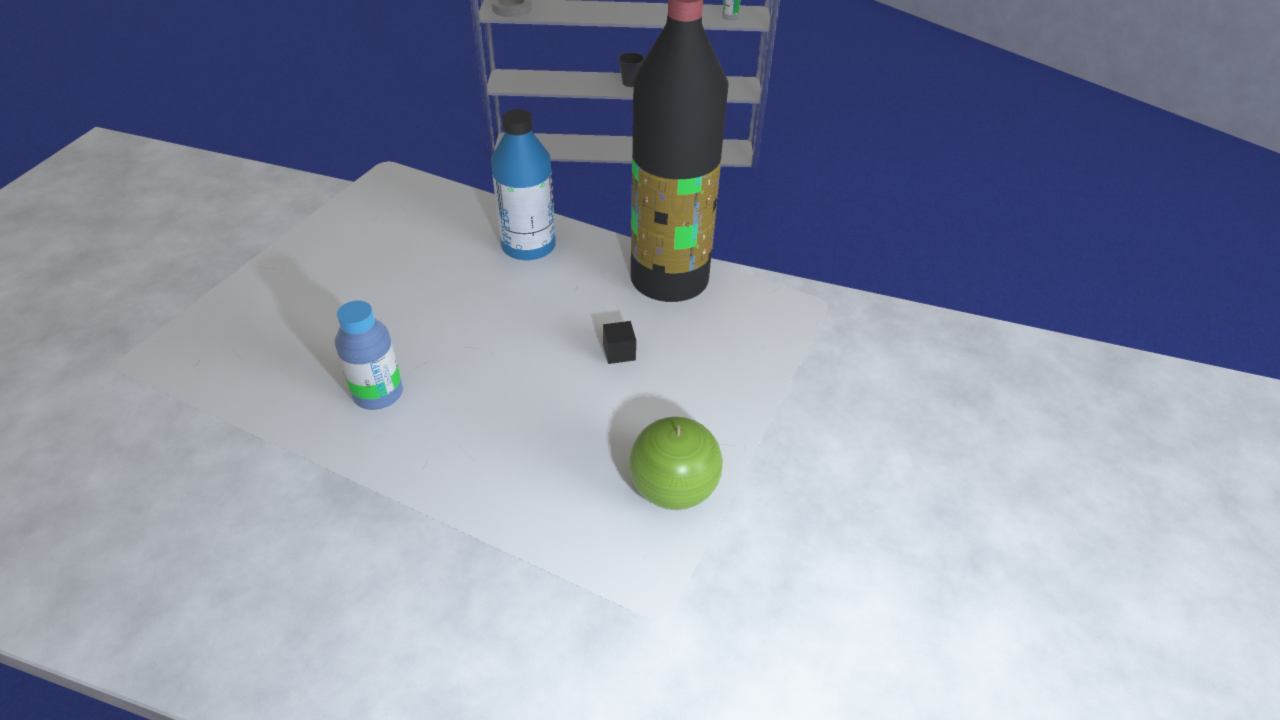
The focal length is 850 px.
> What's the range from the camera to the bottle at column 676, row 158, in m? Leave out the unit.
0.796
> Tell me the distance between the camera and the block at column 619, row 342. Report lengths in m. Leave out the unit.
0.835
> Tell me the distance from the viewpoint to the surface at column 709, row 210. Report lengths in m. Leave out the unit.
0.857
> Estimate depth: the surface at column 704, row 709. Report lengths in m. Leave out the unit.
0.611
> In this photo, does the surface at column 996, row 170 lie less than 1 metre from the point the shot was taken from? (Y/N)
N
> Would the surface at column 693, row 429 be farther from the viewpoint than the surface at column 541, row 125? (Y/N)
N
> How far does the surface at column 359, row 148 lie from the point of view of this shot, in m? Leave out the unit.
2.766
